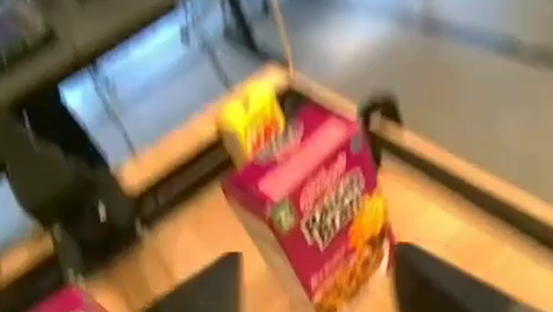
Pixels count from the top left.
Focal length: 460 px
(1) Say whether pixel (145, 173) sits closer to the lens than pixel (316, 75) does. Answer yes or no.
Solution: yes
(2) I want to know how far pixel (316, 75) is from pixel (145, 173).
Solution: Roughly 73.9 inches in a straight line.
(3) Which lies at a shorter distance from the camera: pixel (115, 119) or pixel (486, 13)?
Solution: Pixel (486, 13) is closer.
(4) Find the distance between pixel (30, 142) and the camera.
Solution: Around 21.4 inches.
(5) does pixel (215, 291) sit further than 1.3 inches away from the lens
Answer yes or no.
Solution: yes
